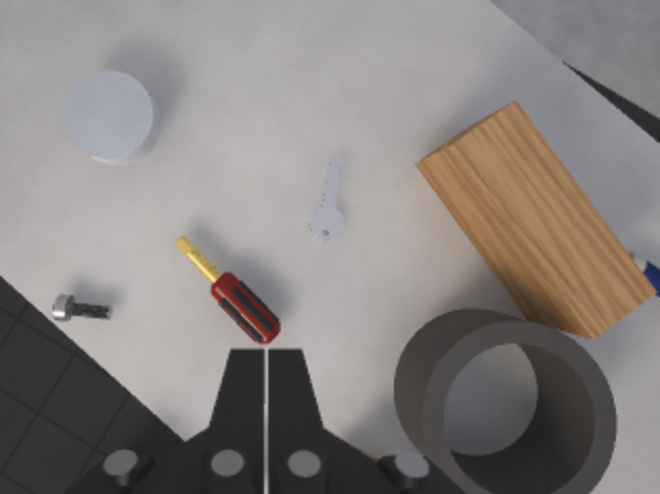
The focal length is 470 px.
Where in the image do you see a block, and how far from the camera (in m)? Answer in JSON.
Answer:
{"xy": [535, 225], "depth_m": 0.248}

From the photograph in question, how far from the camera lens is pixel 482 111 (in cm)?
30.3

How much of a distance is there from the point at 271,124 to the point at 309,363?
147 mm

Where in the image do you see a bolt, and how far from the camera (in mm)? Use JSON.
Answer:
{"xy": [74, 308], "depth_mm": 254}

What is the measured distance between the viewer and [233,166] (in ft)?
0.91

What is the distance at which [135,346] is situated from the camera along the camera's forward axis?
27.0 centimetres

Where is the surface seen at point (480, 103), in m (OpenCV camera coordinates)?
(0.092, -0.091, 0.303)

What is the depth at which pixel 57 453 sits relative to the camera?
0.26m

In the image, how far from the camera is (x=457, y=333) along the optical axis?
259 mm

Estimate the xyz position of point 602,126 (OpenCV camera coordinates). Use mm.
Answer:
(167, -77, 315)

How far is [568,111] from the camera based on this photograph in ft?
1.02

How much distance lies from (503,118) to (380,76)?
84mm

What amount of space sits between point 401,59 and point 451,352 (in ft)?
0.58

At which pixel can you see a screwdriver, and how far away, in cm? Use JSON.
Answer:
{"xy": [235, 298], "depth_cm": 26.2}

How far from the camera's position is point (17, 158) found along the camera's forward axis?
257 mm

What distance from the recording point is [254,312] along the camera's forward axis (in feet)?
0.86
